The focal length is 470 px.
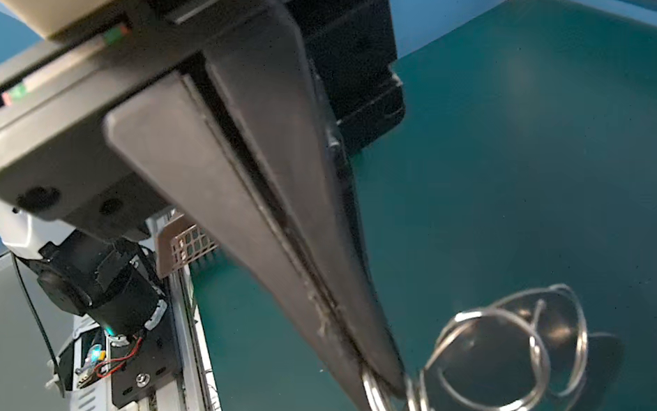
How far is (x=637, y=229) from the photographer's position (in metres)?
0.414

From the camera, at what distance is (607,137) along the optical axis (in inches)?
20.22

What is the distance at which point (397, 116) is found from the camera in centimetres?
15.3

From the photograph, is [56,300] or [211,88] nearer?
[211,88]

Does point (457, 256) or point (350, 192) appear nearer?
point (350, 192)

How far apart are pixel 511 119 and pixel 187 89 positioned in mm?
571

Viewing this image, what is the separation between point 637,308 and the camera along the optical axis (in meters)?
0.361

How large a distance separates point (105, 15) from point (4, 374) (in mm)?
624

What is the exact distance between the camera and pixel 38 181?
0.108 meters

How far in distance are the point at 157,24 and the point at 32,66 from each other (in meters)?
0.029

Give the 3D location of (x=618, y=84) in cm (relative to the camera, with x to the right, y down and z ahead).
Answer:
(37.9, -14.7, 57.2)

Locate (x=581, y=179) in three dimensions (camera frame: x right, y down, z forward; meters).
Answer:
(0.278, -0.026, 0.482)

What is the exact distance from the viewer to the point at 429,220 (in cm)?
52.1

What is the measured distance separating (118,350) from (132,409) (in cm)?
7.2

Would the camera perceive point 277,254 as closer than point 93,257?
Yes

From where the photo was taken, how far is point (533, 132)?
0.564m

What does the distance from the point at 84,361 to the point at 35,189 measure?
0.515 metres

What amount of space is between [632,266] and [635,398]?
0.119 m

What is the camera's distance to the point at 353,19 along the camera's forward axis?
0.124 meters

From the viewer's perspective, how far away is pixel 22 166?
0.340ft

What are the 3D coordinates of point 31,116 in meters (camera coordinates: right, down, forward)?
(-0.058, -0.016, 0.104)
